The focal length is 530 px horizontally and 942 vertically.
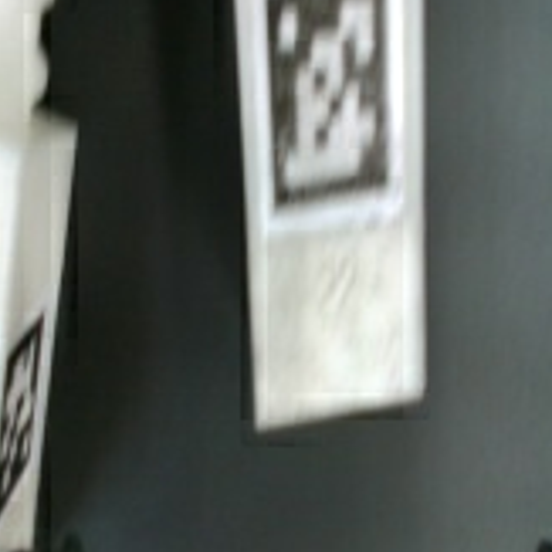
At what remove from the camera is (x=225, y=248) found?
12.2 centimetres

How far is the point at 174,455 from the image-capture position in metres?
0.127

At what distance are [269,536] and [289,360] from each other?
0.046 meters

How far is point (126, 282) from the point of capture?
0.399ft

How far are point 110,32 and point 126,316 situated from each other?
35 millimetres

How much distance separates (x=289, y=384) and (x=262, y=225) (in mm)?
17

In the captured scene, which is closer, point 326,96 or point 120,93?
point 326,96

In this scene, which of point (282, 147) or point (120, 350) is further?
point (120, 350)

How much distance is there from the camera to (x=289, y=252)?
0.309ft

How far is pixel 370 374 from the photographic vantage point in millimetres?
96

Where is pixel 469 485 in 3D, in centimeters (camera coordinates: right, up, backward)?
(4.8, -3.0, -13.3)

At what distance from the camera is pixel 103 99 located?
0.384ft

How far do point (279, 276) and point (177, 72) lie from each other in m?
0.041

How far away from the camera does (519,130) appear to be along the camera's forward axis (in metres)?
0.125

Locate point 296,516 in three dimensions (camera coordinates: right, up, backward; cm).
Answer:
(0.5, -3.3, -13.1)

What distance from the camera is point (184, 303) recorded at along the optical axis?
123 mm

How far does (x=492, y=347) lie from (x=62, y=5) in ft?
0.352

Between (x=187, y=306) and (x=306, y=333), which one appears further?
(x=187, y=306)

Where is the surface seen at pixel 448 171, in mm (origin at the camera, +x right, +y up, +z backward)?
(40, 14, -124)

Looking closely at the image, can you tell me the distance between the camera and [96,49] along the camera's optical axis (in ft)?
0.379

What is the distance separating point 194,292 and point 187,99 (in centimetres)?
2.4
